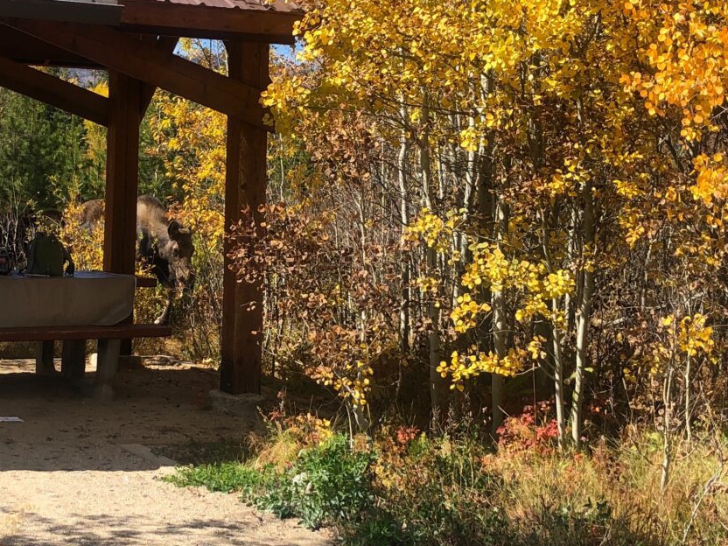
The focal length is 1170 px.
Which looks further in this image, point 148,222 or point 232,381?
point 148,222

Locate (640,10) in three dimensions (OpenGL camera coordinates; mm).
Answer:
(1350, 1313, -6045)

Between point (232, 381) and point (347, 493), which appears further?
point (232, 381)

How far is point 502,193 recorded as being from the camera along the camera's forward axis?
7.15 metres

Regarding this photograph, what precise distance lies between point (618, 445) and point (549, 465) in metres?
0.90

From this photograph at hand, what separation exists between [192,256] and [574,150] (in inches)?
305

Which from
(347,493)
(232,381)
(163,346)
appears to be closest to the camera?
(347,493)

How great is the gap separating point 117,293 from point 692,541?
5.20m

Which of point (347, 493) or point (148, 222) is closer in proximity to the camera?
point (347, 493)

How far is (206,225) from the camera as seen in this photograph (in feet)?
44.5

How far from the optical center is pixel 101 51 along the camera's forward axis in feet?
29.0

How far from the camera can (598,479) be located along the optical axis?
6410mm

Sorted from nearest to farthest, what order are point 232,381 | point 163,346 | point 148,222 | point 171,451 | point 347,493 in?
point 347,493, point 171,451, point 232,381, point 163,346, point 148,222

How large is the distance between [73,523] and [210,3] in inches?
173

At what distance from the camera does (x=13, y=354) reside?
12.2 meters

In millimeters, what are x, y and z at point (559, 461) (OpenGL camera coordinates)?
(1071, -1055, -6853)

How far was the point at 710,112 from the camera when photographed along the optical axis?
6.10 m

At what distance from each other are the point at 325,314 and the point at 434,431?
1.05 m

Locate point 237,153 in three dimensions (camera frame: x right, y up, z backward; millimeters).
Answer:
(-1022, 957, -9313)

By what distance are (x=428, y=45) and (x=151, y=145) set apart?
34.4 feet

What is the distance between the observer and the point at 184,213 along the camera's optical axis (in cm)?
1404

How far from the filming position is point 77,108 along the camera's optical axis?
11.4 metres

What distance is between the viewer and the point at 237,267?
8.41 m
